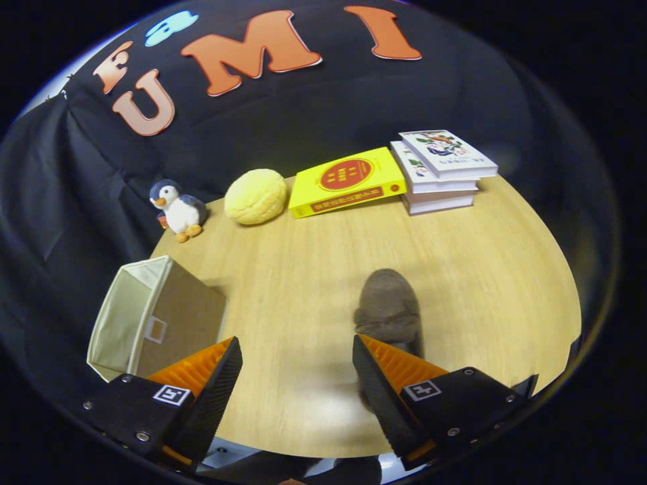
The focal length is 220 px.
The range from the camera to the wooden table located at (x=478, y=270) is 300 mm.
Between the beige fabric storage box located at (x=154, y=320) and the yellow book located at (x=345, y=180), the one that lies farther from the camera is the yellow book.
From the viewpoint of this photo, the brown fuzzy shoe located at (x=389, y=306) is 251 mm away.
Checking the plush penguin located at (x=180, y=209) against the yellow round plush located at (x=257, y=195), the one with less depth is the yellow round plush.
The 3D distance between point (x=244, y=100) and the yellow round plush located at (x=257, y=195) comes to 380 mm.
